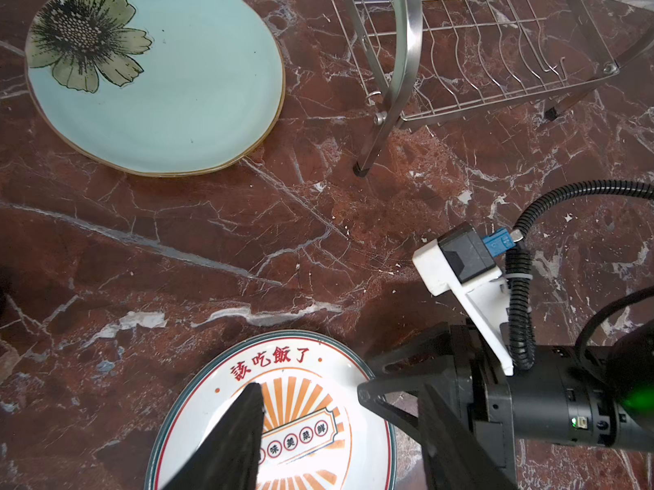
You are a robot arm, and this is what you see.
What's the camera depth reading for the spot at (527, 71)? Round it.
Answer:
39 cm.
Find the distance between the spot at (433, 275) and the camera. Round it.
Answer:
17 cm.
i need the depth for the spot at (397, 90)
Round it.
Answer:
19 cm.
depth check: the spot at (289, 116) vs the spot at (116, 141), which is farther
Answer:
The spot at (289, 116).
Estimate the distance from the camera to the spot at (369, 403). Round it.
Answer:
21 cm.
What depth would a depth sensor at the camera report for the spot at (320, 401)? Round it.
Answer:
24 cm.
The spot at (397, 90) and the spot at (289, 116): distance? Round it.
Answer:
14 cm.
